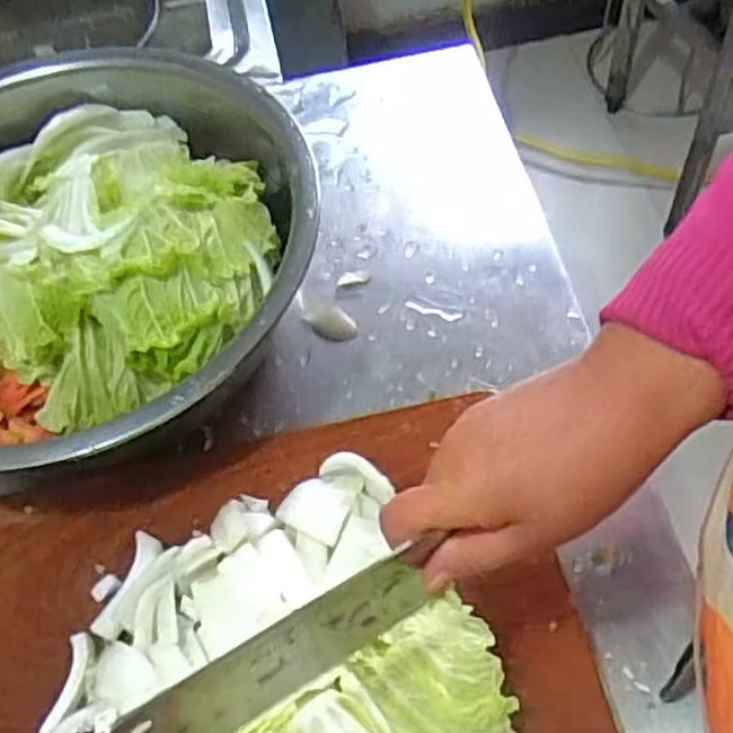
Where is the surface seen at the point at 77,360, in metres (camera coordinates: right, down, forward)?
(-0.196, -0.005, 0.562)

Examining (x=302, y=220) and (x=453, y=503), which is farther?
(x=302, y=220)

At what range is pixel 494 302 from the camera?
26.26 inches

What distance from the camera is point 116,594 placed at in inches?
20.50

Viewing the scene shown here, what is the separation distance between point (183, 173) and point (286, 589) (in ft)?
1.03

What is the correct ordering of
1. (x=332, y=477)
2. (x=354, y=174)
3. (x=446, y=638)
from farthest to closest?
(x=354, y=174), (x=332, y=477), (x=446, y=638)

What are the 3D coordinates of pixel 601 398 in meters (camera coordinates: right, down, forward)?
(0.102, 0.014, 0.362)

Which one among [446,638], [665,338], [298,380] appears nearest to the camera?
[665,338]

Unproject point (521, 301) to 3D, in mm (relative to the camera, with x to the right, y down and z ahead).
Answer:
(125, -52, 666)

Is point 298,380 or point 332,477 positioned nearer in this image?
point 332,477

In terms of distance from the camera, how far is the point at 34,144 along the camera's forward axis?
0.68 m

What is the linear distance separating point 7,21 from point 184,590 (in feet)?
3.38

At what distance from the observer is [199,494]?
56.7cm

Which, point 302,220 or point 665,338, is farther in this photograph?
point 302,220

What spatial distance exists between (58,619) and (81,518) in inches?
2.62

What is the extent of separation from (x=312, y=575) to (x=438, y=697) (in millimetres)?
101

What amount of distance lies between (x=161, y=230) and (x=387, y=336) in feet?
0.63

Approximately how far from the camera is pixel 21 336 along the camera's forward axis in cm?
56.1

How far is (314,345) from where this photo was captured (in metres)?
0.65

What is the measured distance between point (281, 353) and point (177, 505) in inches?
5.71

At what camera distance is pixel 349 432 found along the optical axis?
58.7 centimetres

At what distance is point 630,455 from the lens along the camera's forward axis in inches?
14.25

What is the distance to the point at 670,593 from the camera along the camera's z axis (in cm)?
54.9
